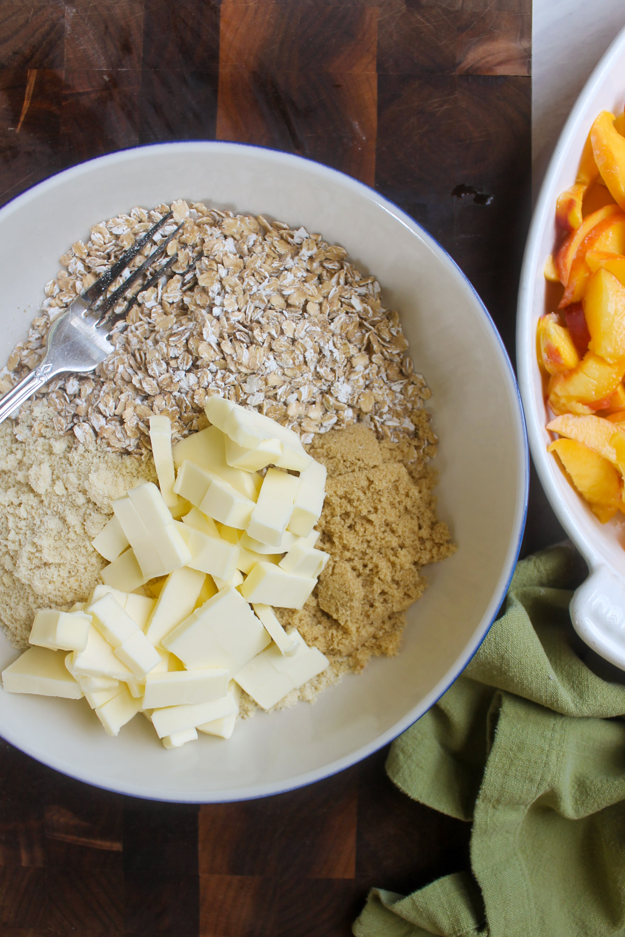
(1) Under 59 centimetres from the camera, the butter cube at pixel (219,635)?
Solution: Yep
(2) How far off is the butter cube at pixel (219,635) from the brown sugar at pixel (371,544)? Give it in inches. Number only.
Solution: 2.7
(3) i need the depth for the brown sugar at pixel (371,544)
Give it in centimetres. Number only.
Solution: 28.9
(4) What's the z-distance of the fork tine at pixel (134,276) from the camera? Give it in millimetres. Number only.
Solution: 290
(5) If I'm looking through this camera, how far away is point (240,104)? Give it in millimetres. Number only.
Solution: 316
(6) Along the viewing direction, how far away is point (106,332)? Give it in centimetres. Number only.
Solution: 29.2
